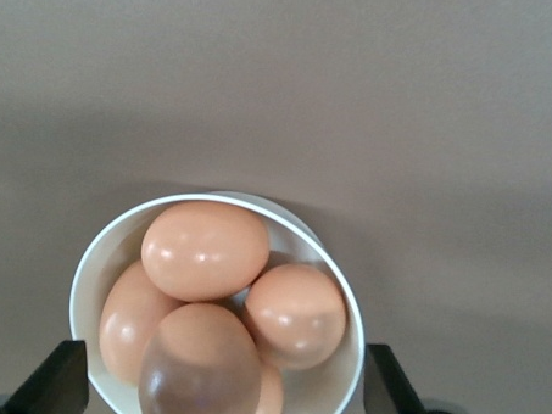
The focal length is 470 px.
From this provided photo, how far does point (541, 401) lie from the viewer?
22.7 cm

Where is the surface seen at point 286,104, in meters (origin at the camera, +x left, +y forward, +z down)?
(-0.005, 0.200, -0.044)

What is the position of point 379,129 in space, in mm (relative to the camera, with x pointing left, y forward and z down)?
(-43, 198, -33)

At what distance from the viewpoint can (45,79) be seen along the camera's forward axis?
21.2cm

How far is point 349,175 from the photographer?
20.6cm

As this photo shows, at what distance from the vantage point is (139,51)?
20.2 centimetres

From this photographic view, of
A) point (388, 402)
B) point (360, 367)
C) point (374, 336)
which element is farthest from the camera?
point (374, 336)

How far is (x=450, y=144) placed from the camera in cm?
19.7

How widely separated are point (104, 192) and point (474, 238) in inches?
6.74

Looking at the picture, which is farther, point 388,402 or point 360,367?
point 360,367

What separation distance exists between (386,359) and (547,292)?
114mm

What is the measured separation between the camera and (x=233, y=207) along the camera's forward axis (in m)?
0.19

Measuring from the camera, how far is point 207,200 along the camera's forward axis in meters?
0.19

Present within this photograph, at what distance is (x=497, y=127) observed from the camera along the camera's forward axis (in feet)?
0.63

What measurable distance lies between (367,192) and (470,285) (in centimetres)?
6.3

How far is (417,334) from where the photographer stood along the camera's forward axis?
0.23 metres

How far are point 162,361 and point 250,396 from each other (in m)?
0.03

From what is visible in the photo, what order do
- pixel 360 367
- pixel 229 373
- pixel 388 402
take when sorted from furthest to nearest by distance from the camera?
pixel 360 367
pixel 229 373
pixel 388 402

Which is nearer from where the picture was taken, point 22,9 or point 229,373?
point 229,373

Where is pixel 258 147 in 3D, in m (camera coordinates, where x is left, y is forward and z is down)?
(0.008, 0.208, -0.026)

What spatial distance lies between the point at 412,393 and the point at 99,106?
17.4cm

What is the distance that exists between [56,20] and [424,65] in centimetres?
16.1

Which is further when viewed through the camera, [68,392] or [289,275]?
[289,275]
